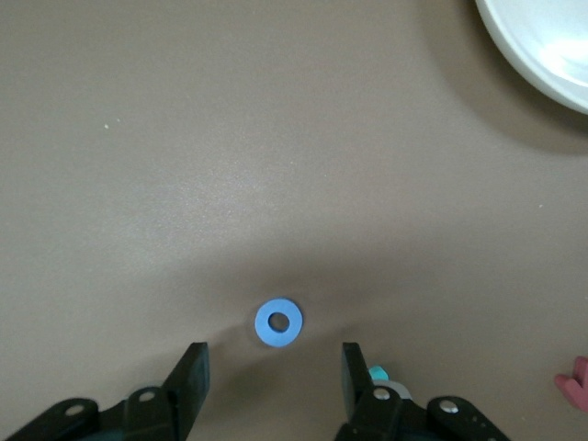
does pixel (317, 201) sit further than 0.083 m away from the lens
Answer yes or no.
Yes.
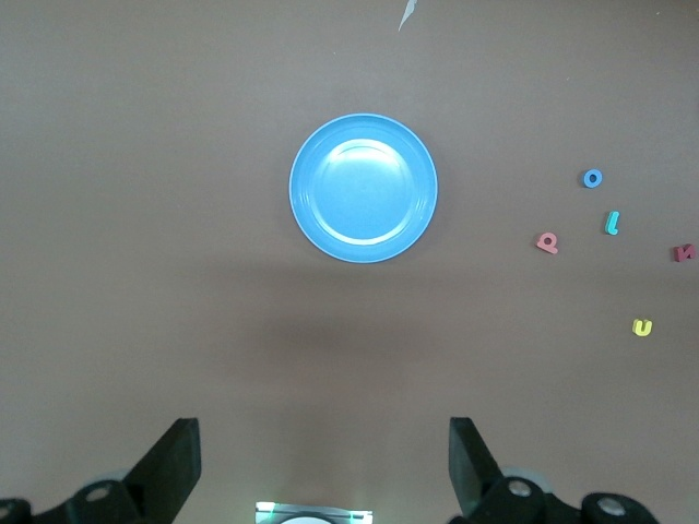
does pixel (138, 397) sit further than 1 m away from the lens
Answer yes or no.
No.
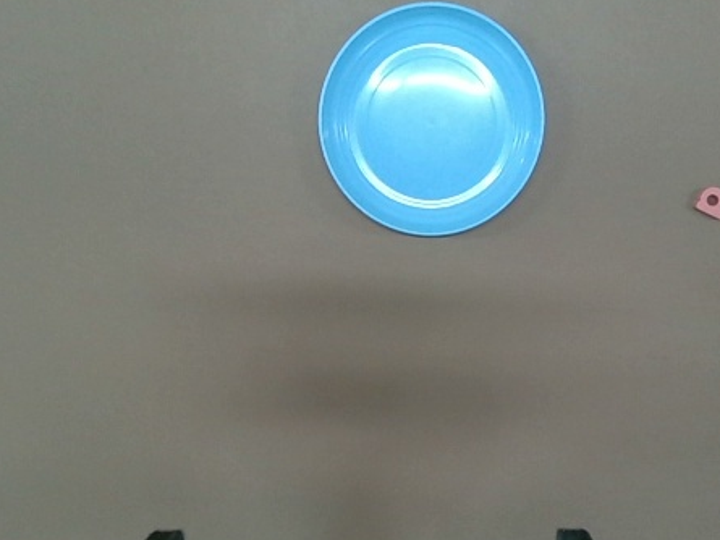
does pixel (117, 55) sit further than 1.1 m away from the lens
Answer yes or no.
No.
